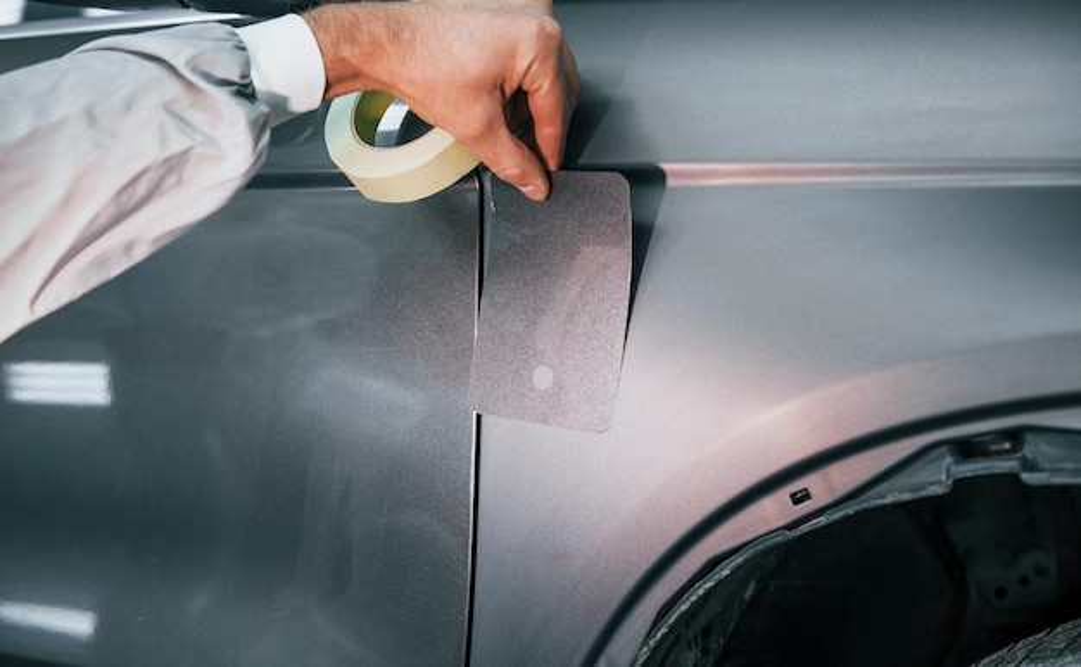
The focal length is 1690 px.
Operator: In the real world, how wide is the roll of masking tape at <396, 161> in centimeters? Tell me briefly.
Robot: 8.5 centimeters, roughly.
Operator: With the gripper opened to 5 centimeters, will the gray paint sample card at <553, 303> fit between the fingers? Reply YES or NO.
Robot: NO
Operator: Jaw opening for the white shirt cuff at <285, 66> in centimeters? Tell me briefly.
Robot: 5.8 centimeters
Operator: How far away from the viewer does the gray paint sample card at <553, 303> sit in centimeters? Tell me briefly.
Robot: Approximately 101.7 centimeters.
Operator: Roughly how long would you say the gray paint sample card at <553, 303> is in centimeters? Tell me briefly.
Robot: I'd put the gray paint sample card at <553, 303> at 15.0 centimeters.
